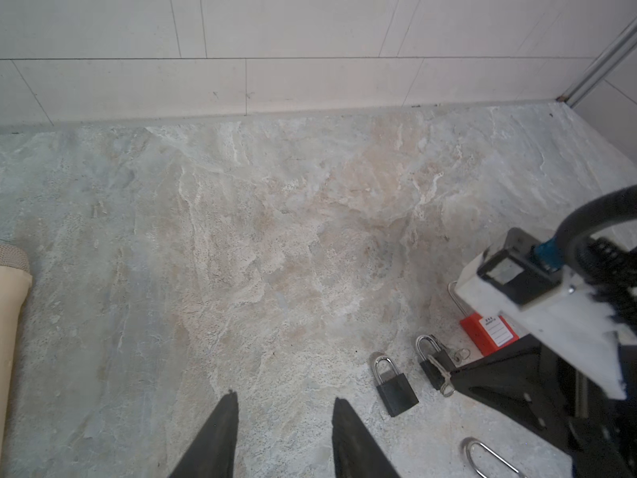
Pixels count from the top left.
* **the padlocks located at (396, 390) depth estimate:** 27.1 centimeters
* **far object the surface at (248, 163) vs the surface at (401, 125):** The surface at (401, 125)
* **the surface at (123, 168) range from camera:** 34.5 centimeters
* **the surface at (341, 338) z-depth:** 29.7 centimeters
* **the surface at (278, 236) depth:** 34.7 centimeters
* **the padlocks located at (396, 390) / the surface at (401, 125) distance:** 44.2 centimeters
